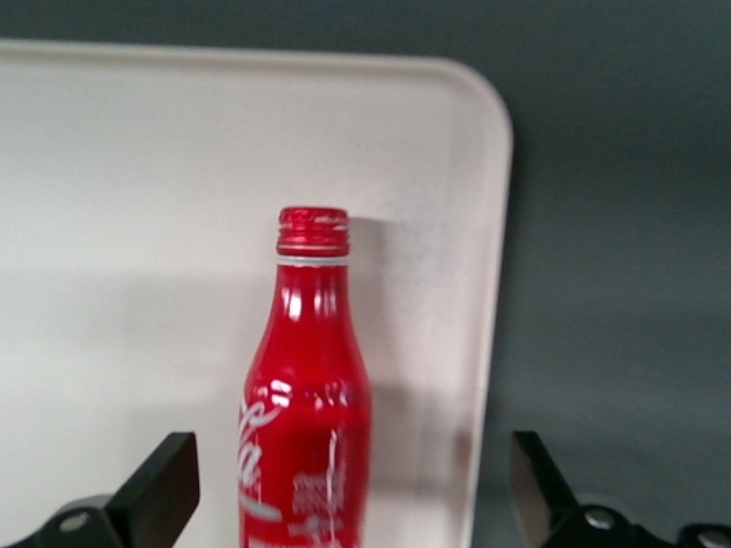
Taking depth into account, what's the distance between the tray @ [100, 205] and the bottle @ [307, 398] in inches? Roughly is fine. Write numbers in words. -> Six inches
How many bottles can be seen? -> There is one bottle.
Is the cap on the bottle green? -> No, it's red.
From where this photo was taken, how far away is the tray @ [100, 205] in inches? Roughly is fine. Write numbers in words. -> Ten inches
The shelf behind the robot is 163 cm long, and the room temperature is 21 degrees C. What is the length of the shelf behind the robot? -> The shelf is 163 cm long.
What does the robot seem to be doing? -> It seems to be reaching to pick up the bottle from the tray.
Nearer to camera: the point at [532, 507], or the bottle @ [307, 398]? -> The point at [532, 507]
